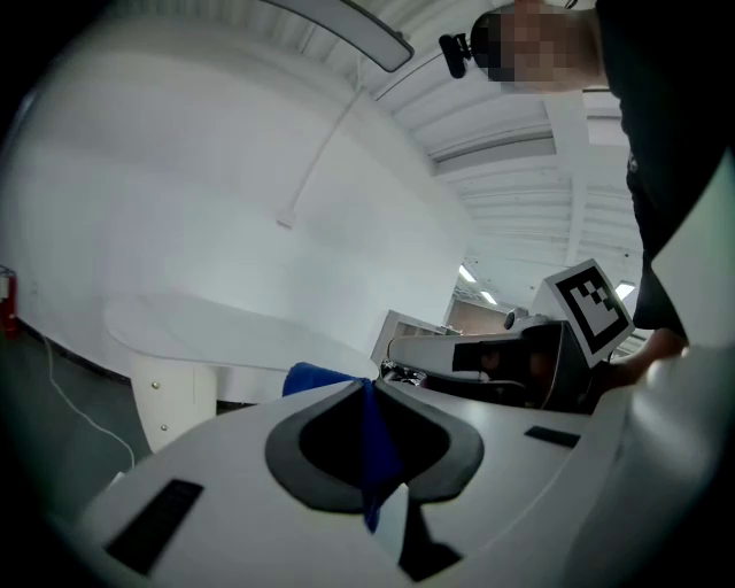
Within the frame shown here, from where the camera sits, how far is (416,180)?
4.531 feet

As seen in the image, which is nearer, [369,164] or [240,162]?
[240,162]

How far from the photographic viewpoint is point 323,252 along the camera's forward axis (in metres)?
1.083

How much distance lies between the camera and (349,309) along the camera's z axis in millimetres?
1288

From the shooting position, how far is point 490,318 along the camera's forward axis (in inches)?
205.93

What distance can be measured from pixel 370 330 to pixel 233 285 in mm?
1048

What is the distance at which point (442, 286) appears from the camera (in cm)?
193.0

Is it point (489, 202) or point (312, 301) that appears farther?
point (489, 202)

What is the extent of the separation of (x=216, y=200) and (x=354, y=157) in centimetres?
91.7

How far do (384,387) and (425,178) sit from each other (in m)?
1.877

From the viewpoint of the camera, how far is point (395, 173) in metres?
1.246

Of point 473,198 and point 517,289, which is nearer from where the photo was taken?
point 473,198

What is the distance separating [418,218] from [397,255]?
42.9 centimetres

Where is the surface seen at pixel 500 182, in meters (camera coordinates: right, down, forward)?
(1.338, -1.142, 1.289)

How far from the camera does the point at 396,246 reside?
4.640ft

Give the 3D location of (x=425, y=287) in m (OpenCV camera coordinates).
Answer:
(0.618, -0.089, 1.745)

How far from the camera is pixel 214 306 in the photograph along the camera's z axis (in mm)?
784
